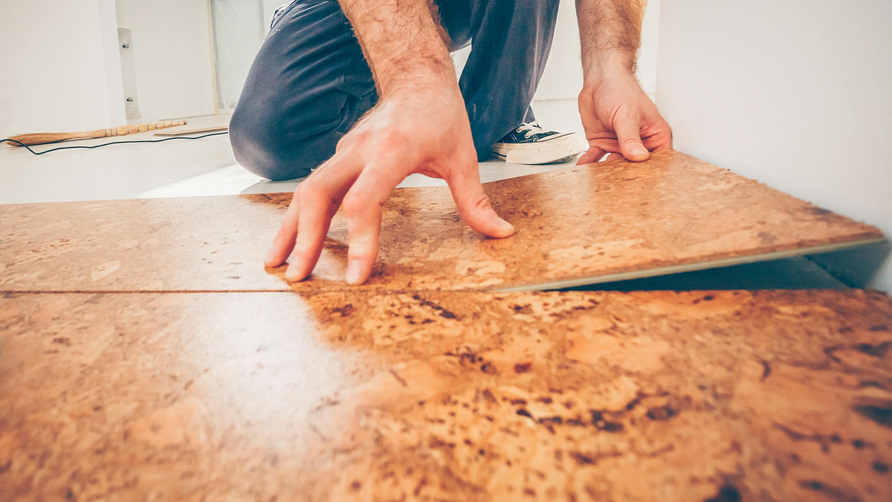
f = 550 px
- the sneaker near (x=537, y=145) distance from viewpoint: 42.5 in.
